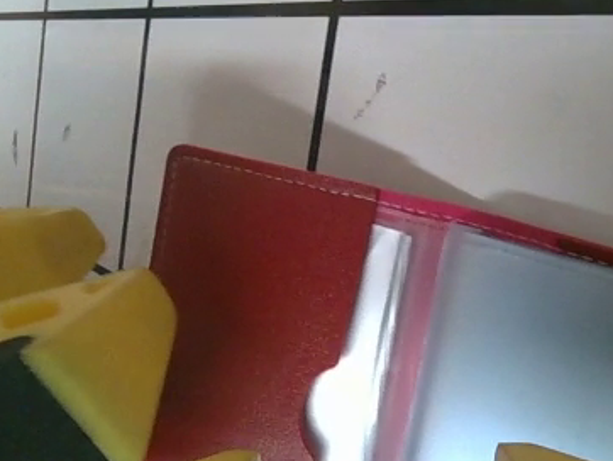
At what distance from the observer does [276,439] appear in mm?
157

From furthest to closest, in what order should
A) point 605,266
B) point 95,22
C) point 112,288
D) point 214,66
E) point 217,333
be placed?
point 95,22 > point 214,66 > point 217,333 > point 112,288 > point 605,266

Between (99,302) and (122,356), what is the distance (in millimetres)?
12

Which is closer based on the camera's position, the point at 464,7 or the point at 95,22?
the point at 464,7

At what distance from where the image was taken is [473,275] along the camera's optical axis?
0.447 feet

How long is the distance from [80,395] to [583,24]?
115 mm

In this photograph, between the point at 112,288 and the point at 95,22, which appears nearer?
the point at 112,288

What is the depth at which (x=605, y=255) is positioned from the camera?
0.117 metres

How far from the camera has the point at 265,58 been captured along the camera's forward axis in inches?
7.72

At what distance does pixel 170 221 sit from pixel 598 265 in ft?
0.316

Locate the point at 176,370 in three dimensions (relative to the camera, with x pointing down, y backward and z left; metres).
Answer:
(0.034, -0.166, 0.031)

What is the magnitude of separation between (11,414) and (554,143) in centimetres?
11.0

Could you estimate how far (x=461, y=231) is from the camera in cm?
13.9

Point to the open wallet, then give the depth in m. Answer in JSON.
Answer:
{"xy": [261, 314], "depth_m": 0.155}

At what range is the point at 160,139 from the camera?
241 millimetres

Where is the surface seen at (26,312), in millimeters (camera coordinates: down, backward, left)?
(16, -133, 54)

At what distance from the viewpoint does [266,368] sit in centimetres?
15.6

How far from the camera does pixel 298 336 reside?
5.97 inches
